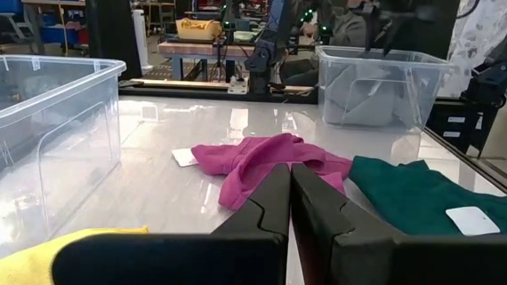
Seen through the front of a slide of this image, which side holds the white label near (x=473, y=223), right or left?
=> right
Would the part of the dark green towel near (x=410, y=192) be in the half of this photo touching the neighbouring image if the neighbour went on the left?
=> no
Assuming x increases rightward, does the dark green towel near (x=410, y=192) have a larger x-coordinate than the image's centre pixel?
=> yes
